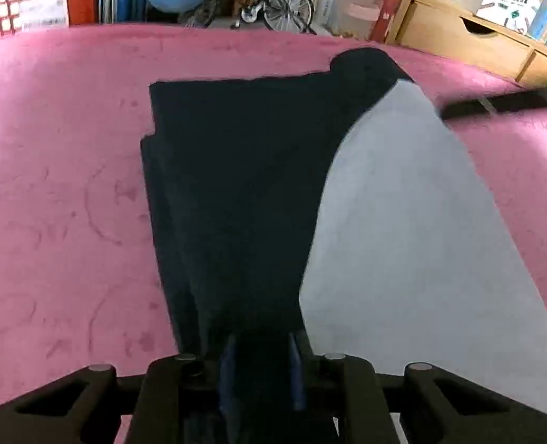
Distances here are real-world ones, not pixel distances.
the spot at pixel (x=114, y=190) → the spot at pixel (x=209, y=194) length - 3.4 inches
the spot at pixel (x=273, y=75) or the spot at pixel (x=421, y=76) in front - The spot at pixel (x=273, y=75)
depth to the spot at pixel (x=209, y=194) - 7.3 inches
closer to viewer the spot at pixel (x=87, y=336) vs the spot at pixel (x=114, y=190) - The spot at pixel (x=87, y=336)
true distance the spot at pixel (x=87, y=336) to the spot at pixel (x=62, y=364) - 0.8 inches
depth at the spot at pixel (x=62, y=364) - 6.5 inches
